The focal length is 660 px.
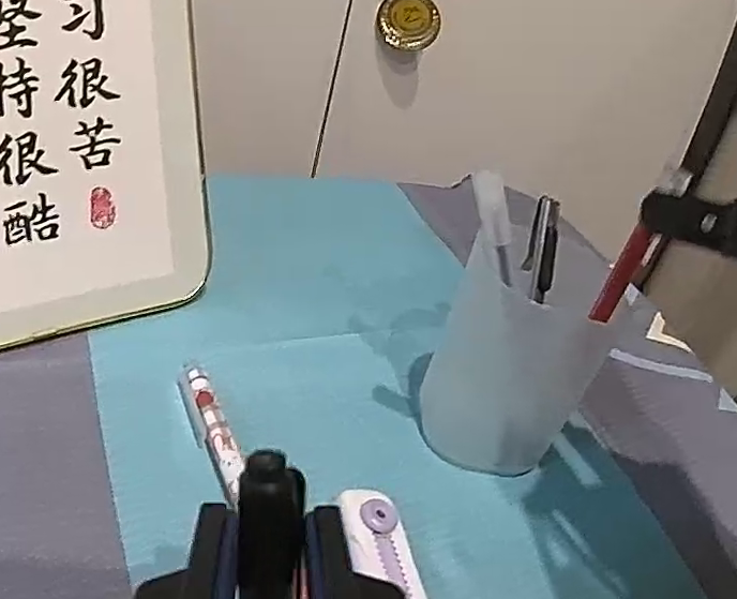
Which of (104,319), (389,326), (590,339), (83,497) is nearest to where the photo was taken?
(83,497)

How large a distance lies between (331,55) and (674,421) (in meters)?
0.469

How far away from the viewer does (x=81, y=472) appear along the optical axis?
23.9cm

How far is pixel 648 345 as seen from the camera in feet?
1.437

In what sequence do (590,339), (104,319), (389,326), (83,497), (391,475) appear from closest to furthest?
(83,497)
(590,339)
(391,475)
(104,319)
(389,326)

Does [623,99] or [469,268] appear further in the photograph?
[623,99]

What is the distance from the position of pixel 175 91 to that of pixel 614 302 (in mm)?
231

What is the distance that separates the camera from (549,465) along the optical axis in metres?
0.319

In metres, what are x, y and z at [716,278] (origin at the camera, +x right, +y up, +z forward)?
(0.545, 0.044, 0.924)

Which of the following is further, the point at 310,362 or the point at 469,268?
the point at 310,362

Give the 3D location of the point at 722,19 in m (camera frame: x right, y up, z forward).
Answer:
(0.491, 0.385, 0.744)

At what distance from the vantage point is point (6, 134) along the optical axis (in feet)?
0.858

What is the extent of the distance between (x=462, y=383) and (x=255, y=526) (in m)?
0.188

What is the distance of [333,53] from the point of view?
634 millimetres

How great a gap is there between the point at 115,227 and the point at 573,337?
0.715 feet

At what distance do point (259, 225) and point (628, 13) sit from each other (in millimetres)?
563

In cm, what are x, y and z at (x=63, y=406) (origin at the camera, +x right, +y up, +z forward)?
(-13.3, -4.6, 26.3)

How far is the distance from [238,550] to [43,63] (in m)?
0.256

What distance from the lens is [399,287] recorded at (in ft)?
1.348

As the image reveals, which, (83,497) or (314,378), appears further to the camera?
(314,378)

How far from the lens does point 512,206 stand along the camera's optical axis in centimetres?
58.4

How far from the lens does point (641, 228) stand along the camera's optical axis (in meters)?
0.247

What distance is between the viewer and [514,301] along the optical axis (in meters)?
0.256
